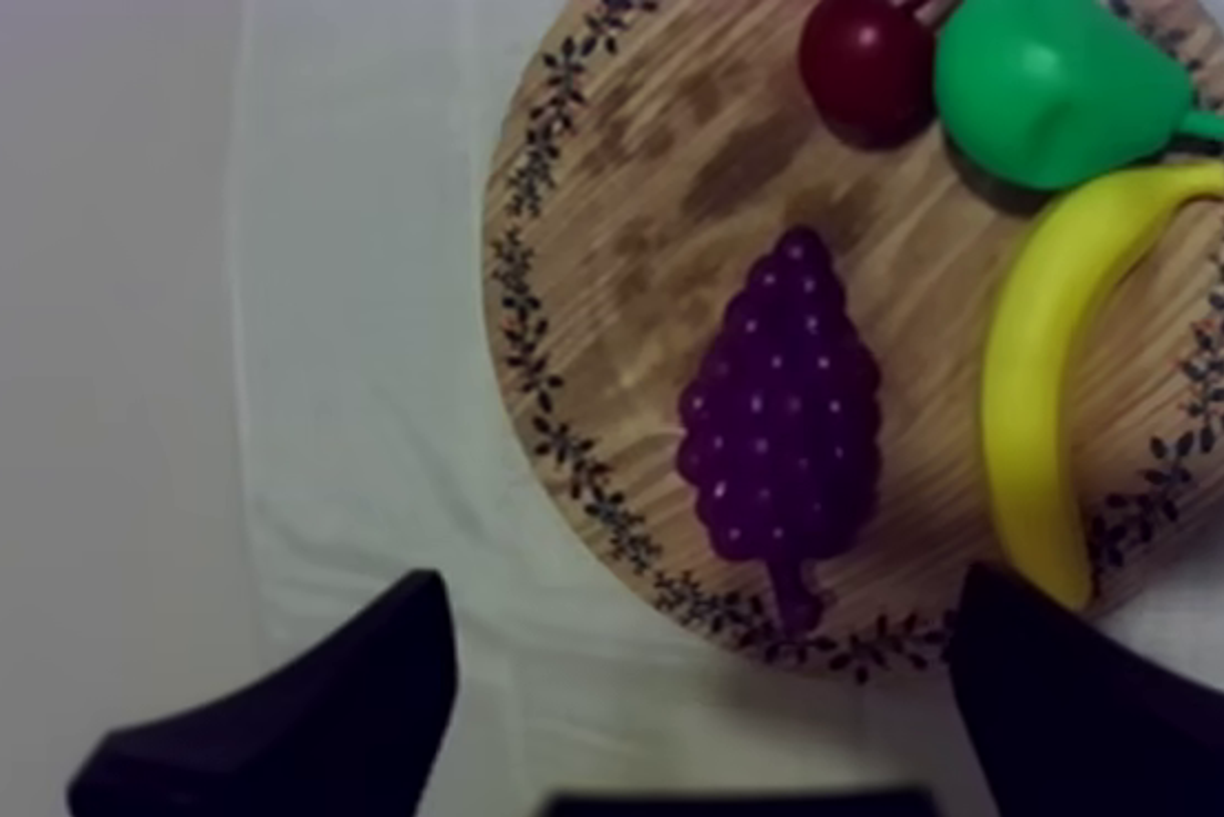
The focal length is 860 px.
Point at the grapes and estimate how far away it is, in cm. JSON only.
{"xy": [782, 432], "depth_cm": 28.3}
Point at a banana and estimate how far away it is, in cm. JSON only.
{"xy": [1045, 377], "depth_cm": 25.4}
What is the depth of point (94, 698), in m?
0.404
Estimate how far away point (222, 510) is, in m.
0.493
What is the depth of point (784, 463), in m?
0.284
